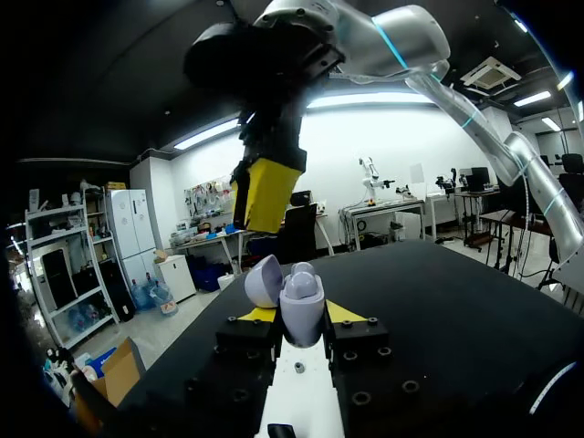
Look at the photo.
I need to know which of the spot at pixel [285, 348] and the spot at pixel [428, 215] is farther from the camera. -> That would be the spot at pixel [428, 215].
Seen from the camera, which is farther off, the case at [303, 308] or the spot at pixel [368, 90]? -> It would be the spot at pixel [368, 90].
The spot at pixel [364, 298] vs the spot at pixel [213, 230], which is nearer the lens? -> The spot at pixel [364, 298] is nearer.
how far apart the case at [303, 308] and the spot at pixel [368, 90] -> The distance is about 3.32 m.
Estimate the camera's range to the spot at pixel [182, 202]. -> The spot at pixel [182, 202] sits about 3.21 m away.
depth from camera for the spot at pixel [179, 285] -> I'd say 2.17 m.
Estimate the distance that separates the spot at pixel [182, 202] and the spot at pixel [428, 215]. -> Close to 4.57 m.
